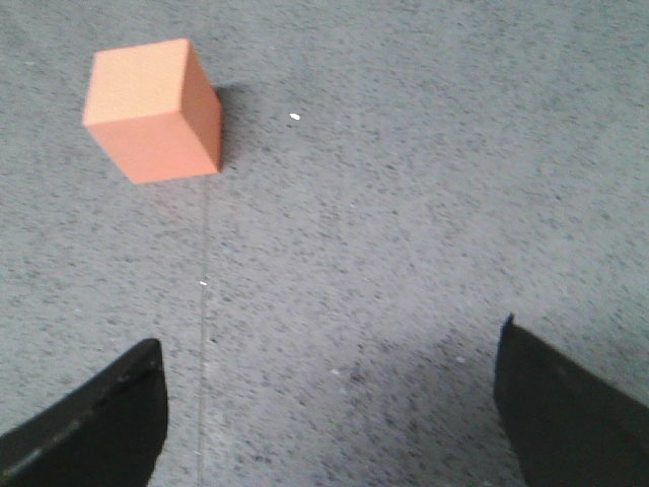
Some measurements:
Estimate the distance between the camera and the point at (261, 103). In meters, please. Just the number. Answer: 0.364
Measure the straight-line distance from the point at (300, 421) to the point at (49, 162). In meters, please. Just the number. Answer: 0.260
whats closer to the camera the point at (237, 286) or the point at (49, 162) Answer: point at (237, 286)
